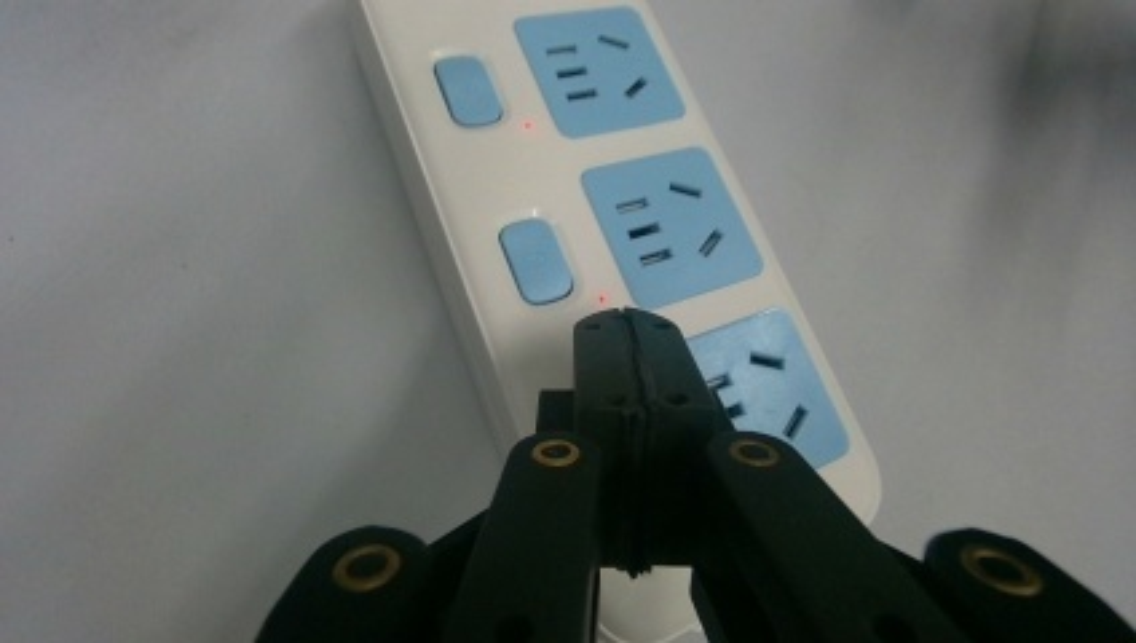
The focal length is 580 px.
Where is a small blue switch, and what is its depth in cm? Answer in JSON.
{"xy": [534, 258], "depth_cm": 11.9}
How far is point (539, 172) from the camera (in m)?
0.13
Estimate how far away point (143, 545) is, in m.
0.11
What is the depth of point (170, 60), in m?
0.14
